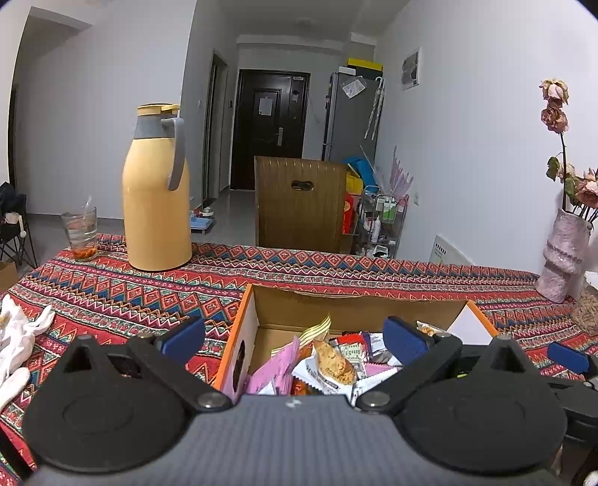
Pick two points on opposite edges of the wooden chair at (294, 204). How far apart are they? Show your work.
Actual size ≈ 37.4 cm
Edge pixels: (255, 202), (344, 207)
Size in pixels = √((344 - 255)² + (207 - 202)²) = 89 px
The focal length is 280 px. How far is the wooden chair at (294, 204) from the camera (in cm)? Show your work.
Distance from the camera = focal length × actual size / size in pixels = 280 × 37.4 / 89 = 117.7 cm
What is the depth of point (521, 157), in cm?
78.1
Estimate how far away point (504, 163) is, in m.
0.893
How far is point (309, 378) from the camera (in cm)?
19.6
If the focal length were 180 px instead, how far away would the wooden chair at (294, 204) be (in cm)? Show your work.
Distance from the camera = focal length × actual size / size in pixels = 180 × 37.4 / 89 = 75.6 cm
